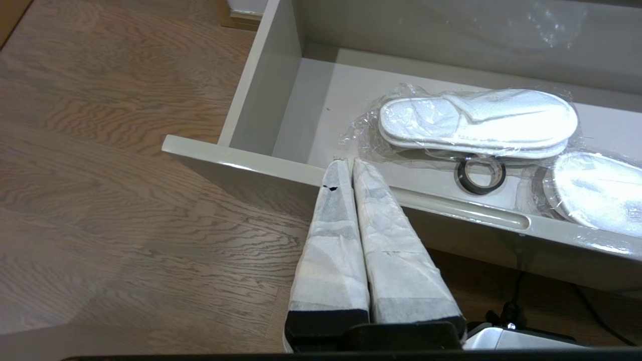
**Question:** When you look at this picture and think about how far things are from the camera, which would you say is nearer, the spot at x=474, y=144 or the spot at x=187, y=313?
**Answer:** spot at x=474, y=144

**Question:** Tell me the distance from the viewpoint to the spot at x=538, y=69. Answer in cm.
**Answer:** 51.3

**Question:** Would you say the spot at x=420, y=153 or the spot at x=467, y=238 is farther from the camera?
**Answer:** spot at x=420, y=153

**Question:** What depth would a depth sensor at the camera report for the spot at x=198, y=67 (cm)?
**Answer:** 109.2

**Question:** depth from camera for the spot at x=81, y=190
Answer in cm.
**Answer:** 101.2

